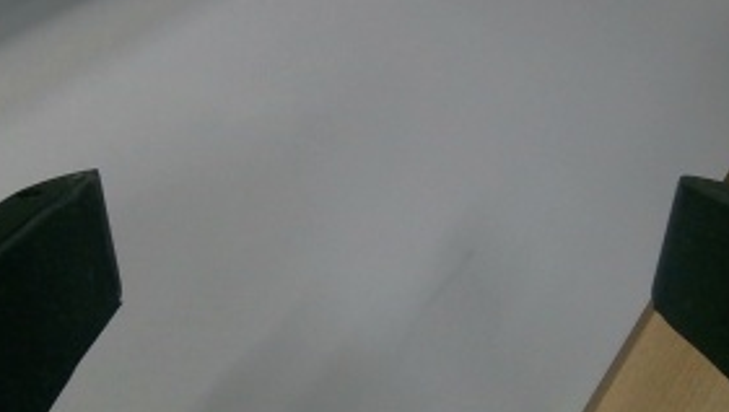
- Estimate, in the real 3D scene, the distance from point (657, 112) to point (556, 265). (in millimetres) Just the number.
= 79
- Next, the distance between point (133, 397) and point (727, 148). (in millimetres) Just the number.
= 198
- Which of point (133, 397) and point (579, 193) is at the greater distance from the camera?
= point (579, 193)
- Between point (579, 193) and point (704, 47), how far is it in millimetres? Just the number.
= 98
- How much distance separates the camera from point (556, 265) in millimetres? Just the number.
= 159
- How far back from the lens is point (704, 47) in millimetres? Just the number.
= 220
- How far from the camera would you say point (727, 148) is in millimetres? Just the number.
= 192
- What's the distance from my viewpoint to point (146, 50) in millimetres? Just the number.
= 195
